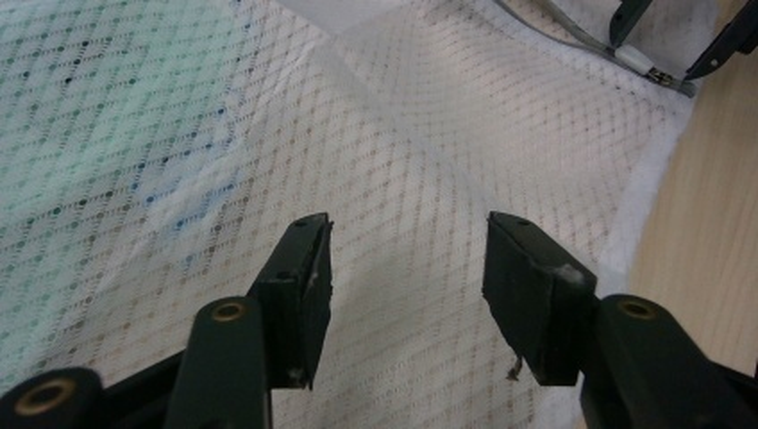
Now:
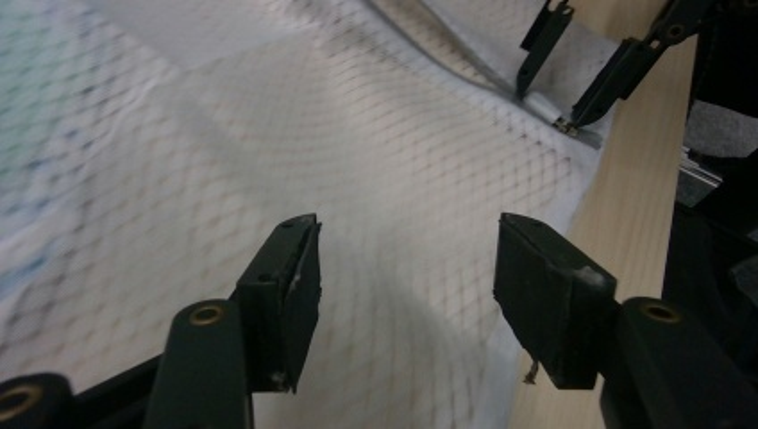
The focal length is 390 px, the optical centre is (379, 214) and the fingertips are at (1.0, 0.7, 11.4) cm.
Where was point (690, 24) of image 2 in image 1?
out of view
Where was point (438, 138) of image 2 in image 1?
[537, 91]
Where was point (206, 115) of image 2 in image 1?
[351, 72]
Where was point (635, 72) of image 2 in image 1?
[754, 26]
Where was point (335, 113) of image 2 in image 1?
[442, 72]
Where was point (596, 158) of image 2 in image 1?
[689, 105]
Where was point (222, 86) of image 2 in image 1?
[360, 48]
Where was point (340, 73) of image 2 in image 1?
[442, 39]
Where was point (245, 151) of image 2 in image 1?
[382, 102]
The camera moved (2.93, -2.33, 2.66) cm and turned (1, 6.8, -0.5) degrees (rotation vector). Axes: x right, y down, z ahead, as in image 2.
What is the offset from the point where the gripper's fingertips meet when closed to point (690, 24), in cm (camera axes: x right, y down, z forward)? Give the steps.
In image 1: out of view, so can't triangulate
Depth by eye ≈ 15.6 cm
Right of the camera ≈ 12.6 cm
Down from the camera ≈ -7.7 cm
Offset = (right, down, depth) − fingertips = (12.6, -7.7, 15.6) − (1.0, 0.7, 11.4) = (11.6, -8.4, 4.2) cm
Would the fingertips close on that exact spot? no
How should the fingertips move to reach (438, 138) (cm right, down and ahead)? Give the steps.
In image 1: (537, 91)
Lens distortion: small
Corrected for the turn = (537, 91) rotated by (-1, -6.8, 0.5) degrees = (486, 104)
Disparity in x = 486 − 438 = 48 px
Pixels from centre = 486 − 379 = 107 px
Depth = (focal length × move right − pixels from centre × move ahead) ÷ disparity = (390 × 2.93 − 107 × 2.66) ÷ 48 = (1142.7 − 284.62) ÷ 48 = 858.08 ÷ 48 = 17.9 cm
Right of the camera = (x − centre x) × depth ÷ focal length = (438 − 379) × 17.9 ÷ 390 = 2.7 cm
Down from the camera = (y − centre y) × depth ÷ focal length = (138 − 214) × 17.9 ÷ 390 = -3.5 cm
Offset = (right, down, depth) − fingertips = (2.7, -3.5, 17.9) − (1.0, 0.7, 11.4) = (1.7, -4.2, 6.5) cm
Would the fingertips close on that exact spot? no
